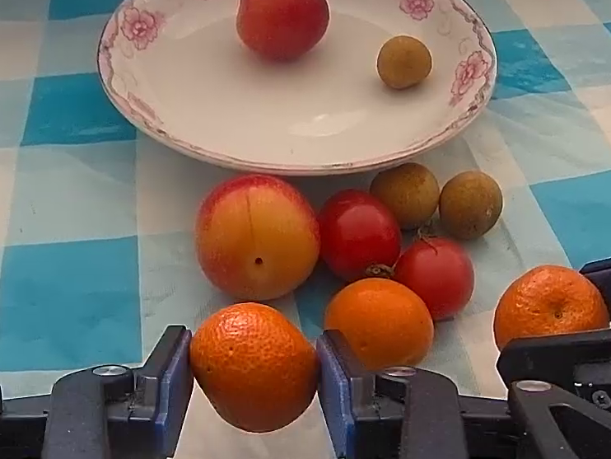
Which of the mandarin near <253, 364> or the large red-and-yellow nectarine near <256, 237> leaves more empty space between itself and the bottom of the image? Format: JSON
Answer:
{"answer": "the large red-and-yellow nectarine"}
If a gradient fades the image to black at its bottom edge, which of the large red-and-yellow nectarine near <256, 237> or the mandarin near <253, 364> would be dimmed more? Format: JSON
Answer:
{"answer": "the mandarin"}
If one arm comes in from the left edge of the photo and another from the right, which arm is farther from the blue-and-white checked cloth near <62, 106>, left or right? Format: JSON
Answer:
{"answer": "right"}
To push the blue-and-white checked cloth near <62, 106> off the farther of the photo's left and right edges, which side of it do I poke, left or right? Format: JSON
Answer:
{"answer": "left"}
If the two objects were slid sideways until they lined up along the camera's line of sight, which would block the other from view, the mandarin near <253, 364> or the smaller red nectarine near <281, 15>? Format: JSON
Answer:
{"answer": "the mandarin"}
